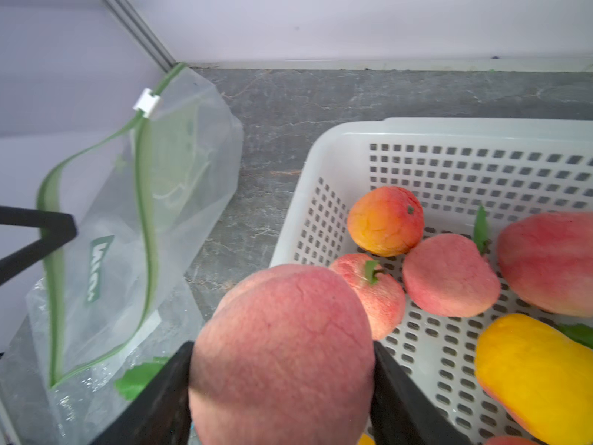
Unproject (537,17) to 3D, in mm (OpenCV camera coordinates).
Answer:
(255, -204, 280)

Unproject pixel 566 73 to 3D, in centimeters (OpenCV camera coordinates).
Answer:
(30.2, -15.7, 29.9)

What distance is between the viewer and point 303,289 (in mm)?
80

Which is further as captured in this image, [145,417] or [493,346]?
[493,346]

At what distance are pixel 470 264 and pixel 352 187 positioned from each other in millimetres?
129

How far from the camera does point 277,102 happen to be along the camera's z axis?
43.3 centimetres

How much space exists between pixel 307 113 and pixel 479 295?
31.9 cm

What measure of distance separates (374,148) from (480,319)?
6.97 inches

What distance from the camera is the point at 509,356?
7.24 inches

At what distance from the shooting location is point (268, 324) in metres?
0.07

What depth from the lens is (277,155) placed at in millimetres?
392

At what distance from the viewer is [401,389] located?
0.07 meters

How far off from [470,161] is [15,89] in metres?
0.71

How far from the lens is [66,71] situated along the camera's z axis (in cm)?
46.6

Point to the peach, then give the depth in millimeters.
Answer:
(278,300), 77 millimeters

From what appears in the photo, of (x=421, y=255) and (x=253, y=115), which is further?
(x=253, y=115)

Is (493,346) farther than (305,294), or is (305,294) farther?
(493,346)

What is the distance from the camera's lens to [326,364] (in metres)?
0.07
